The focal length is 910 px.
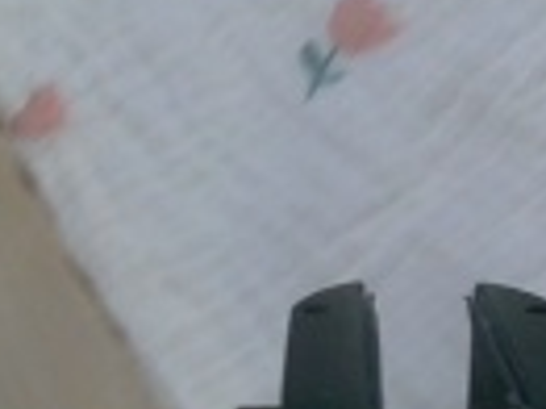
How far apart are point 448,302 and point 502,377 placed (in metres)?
0.06

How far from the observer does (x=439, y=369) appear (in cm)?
13.3

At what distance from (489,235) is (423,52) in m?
0.05

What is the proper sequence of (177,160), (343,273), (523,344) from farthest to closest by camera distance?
(177,160) → (343,273) → (523,344)

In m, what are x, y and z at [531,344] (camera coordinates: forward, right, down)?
(0.086, 0.025, 0.014)

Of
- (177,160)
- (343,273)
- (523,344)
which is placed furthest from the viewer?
(177,160)

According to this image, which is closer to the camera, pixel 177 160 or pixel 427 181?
pixel 427 181

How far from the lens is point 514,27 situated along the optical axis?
0.18 meters

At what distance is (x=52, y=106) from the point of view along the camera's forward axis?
0.684 ft

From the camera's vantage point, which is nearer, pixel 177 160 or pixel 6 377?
pixel 6 377

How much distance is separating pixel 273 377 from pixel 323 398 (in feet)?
0.22

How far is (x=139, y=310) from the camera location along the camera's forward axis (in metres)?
0.17

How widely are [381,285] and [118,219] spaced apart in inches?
2.24

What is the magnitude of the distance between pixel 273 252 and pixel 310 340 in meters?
0.08

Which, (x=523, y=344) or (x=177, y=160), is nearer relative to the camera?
(x=523, y=344)

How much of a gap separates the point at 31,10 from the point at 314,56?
7.9cm

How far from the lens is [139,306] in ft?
0.55

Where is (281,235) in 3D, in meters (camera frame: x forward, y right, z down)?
(0.168, 0.002, 0.006)

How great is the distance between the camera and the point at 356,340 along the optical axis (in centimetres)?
9.0

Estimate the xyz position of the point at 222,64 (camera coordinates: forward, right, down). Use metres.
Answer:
(0.201, -0.010, -0.030)

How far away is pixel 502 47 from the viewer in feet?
0.60

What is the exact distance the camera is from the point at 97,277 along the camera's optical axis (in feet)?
0.57

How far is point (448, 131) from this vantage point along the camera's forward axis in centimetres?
17.3
